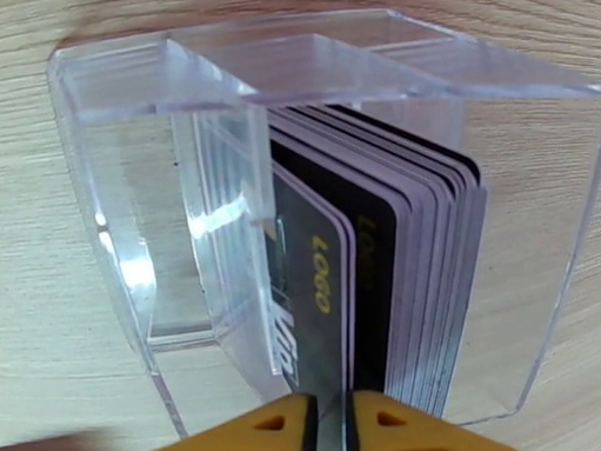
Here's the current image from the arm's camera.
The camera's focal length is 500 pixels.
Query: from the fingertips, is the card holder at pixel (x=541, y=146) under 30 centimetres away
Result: Yes.
